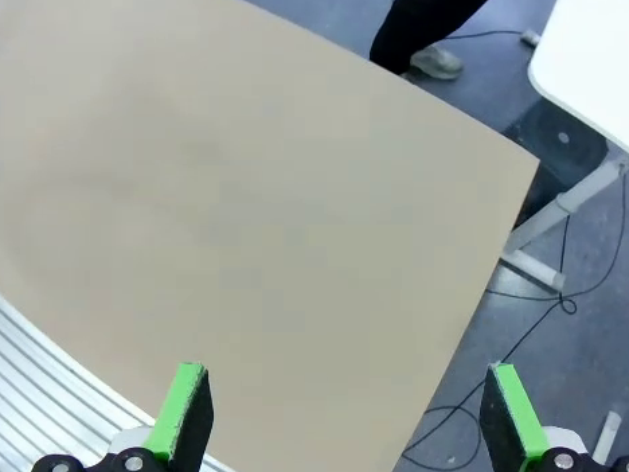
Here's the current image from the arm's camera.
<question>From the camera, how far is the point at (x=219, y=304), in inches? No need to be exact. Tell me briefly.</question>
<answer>The depth of the point at (x=219, y=304) is 24 in.</answer>
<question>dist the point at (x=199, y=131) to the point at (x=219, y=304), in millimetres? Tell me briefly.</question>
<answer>The estimated distance from the point at (x=219, y=304) to the point at (x=199, y=131) is 251 mm.</answer>
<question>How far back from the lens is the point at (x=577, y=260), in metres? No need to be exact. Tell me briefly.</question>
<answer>From the lens, the point at (x=577, y=260) is about 1.60 m away.</answer>
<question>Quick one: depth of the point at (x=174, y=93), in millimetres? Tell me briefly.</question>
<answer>In camera coordinates, the point at (x=174, y=93) has a depth of 696 mm.</answer>
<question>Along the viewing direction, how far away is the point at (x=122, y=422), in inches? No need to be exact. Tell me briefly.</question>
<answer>From the viewpoint of this photo, the point at (x=122, y=422) is 27 in away.</answer>
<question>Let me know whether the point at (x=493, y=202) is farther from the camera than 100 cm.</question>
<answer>No</answer>
